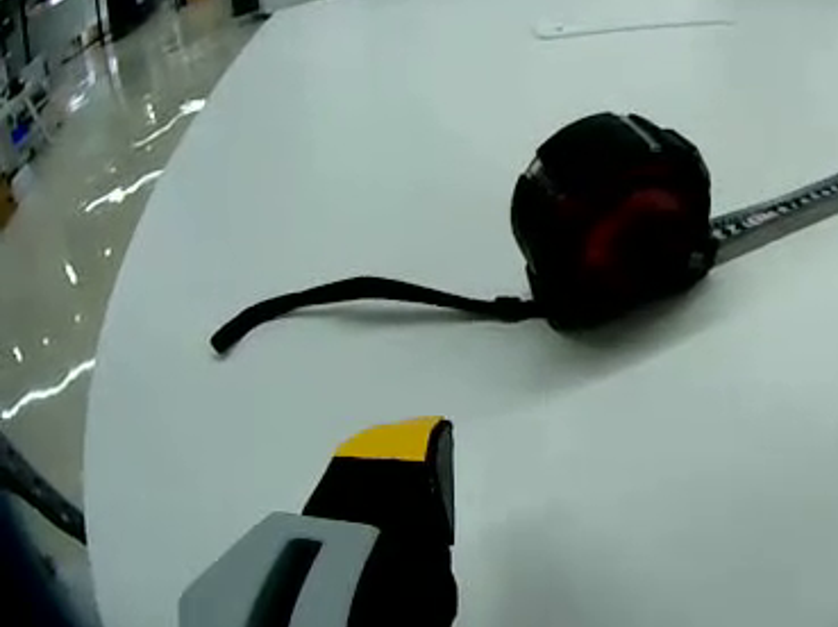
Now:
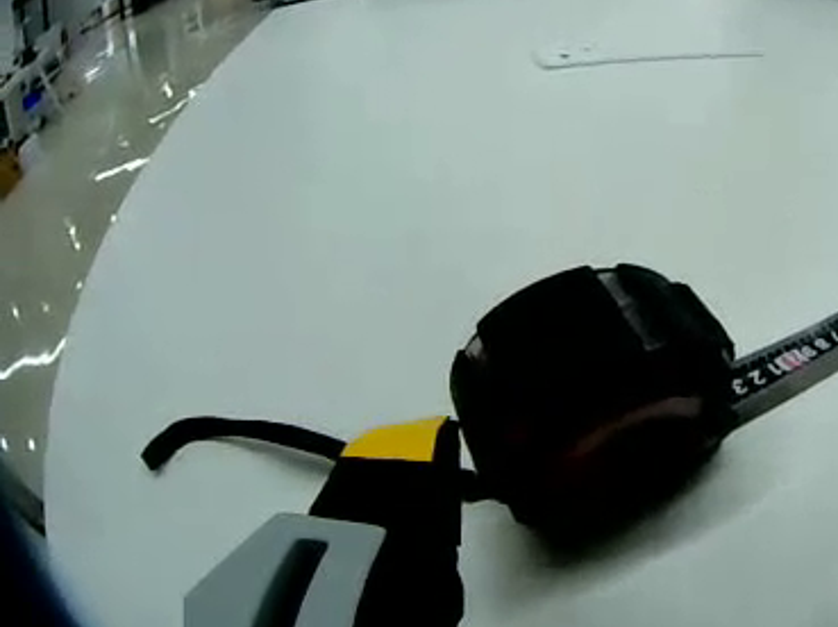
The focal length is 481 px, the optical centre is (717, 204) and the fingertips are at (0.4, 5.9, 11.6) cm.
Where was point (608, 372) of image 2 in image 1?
[623, 165]
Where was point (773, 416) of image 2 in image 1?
[746, 259]
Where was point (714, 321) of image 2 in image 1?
[696, 151]
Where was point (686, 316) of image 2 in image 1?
[677, 142]
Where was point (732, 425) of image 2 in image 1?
[714, 258]
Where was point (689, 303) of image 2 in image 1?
[678, 137]
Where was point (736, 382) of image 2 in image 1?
[716, 231]
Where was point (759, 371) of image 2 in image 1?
[735, 225]
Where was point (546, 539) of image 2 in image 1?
[571, 339]
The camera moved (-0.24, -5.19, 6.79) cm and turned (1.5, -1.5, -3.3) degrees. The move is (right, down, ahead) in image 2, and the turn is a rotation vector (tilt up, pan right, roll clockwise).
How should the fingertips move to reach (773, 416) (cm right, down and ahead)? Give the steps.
Match in image 1: (746, 259)
Lens distortion: too large to triangulate
Depth by eye ≈ 18.9 cm
Right of the camera ≈ 2.4 cm
Down from the camera ≈ 9.0 cm
From the fingertips = (right, down, depth) - fingertips = (2.4, 9.0, 18.9) - (0.4, 5.9, 11.6) = (2.0, 3.1, 7.3) cm
Between the fingers? no
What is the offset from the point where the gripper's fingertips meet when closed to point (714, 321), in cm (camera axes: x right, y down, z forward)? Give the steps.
Match in image 1: (696, 151)
Lens distortion: small
Corrected for the turn = (696, 151) rotated by (-1.5, 1.5, 3.3) degrees = (711, 163)
Shift in y = 163 - 321 = -158 px
Pixels from centre = 163 - 204 = -41 px
Depth = (focal length × move down - pixels from centre × move ahead) / shift = (481 × (-5.19) - (-41) × 6.79) / (-158) = (-2496.39 - (-278.39)) / (-158) = -2218 / (-158) = 14.0 cm
Right of the camera = (x - centre x) × depth / focal length = (714 - 717) × 14.0 / 481 = -0.1 cm
Down from the camera = (y - centre y) × depth / focal length = (321 - 204) × 14.0 / 481 = 3.4 cm
From the fingertips = (right, down, depth) - fingertips = (-0.1, 3.4, 14.0) - (0.4, 5.9, 11.6) = (-0.5, -2.5, 2.4) cm
Between the fingers? no
